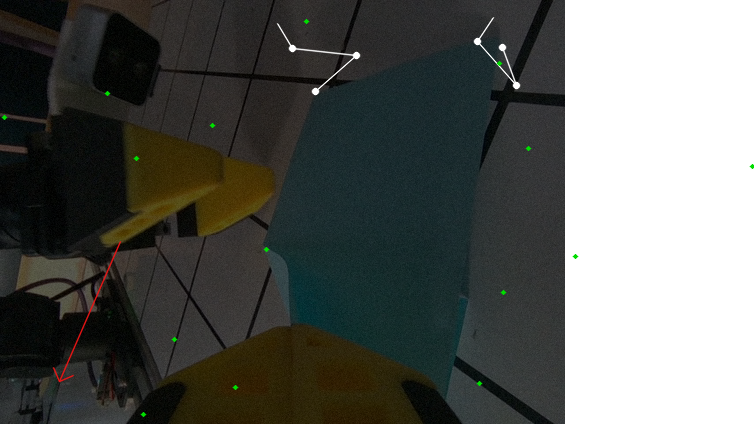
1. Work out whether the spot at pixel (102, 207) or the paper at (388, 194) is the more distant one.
the paper at (388, 194)
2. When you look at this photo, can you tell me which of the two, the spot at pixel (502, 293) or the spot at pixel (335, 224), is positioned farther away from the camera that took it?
the spot at pixel (335, 224)
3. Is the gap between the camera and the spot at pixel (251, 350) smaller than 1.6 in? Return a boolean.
false
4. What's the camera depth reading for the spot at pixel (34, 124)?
23.6 in
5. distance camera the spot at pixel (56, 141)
5.8 in
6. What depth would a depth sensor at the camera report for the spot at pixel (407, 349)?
5.2 in
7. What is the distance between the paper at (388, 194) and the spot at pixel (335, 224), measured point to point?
1.2 in
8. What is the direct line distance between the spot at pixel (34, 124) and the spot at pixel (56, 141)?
22.6 in
